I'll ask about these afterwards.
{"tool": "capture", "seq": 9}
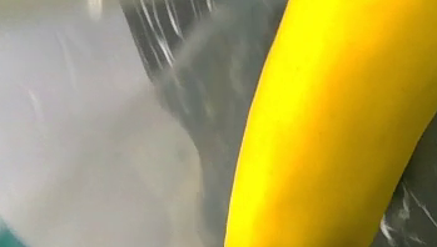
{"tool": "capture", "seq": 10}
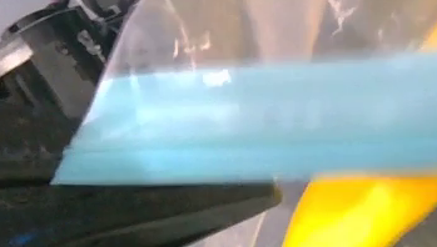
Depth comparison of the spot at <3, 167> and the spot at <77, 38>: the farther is the spot at <77, 38>.
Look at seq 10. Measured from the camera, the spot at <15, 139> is 9.0 centimetres away.
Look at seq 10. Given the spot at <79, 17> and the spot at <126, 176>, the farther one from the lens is the spot at <79, 17>.
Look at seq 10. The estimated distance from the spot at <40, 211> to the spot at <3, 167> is 0.9 centimetres.
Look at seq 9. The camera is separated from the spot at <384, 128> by 9.5 centimetres.
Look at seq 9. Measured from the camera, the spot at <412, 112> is 9.5 centimetres away.
